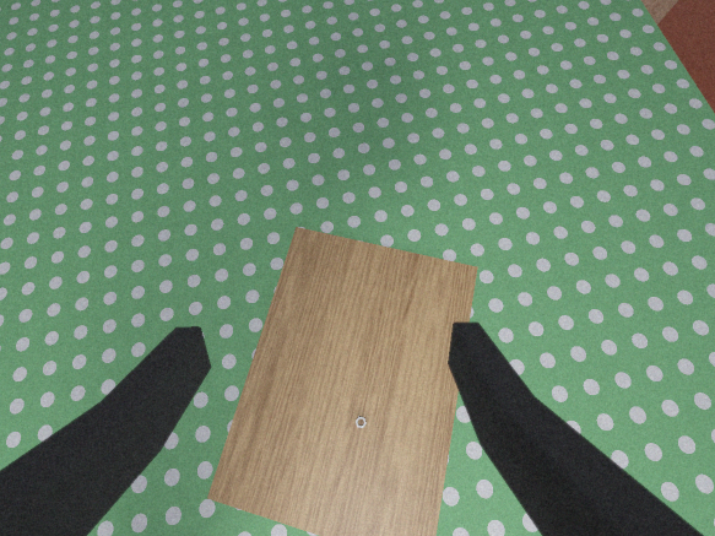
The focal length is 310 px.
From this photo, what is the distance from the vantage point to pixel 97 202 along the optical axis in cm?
40.0

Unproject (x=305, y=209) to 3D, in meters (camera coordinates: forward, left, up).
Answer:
(0.387, 0.064, 0.072)

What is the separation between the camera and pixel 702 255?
35.3 centimetres

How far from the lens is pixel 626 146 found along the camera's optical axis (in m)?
0.396

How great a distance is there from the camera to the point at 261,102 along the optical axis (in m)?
0.436

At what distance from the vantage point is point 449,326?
13.27 inches

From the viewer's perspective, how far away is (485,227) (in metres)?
0.372

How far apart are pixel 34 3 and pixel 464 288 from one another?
2.645ft

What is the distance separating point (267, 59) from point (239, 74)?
0.047 meters

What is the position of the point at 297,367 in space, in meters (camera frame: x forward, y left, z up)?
(0.330, 0.064, -0.106)

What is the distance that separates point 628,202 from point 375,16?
0.431 metres

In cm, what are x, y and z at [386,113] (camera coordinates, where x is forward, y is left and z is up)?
(42.4, -3.9, 20.7)

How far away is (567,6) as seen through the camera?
467mm

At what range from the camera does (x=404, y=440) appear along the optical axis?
307 mm

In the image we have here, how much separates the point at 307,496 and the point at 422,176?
14.58 inches

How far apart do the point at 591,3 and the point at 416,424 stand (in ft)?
2.078

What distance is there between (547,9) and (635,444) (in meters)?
0.573

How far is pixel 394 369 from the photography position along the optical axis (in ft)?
1.071
